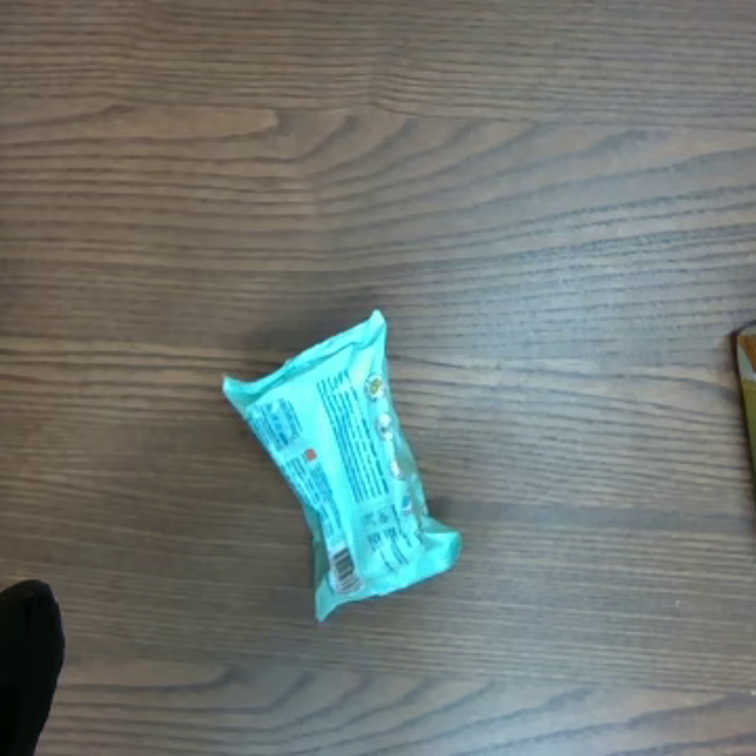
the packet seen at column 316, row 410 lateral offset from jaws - left by 0.042m
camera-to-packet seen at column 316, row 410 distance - 0.315m
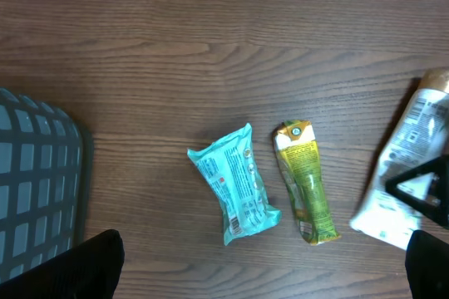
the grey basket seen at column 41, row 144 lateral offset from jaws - left by 0.197m
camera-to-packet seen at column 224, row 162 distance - 0.316m
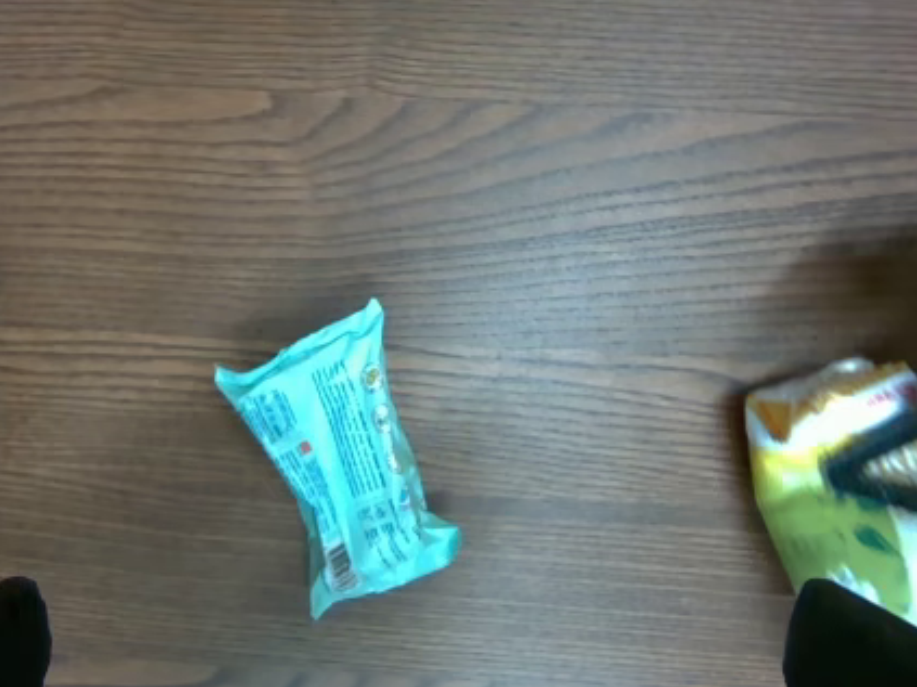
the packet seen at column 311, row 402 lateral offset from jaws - left by 0.042m
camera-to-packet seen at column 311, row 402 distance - 0.315m
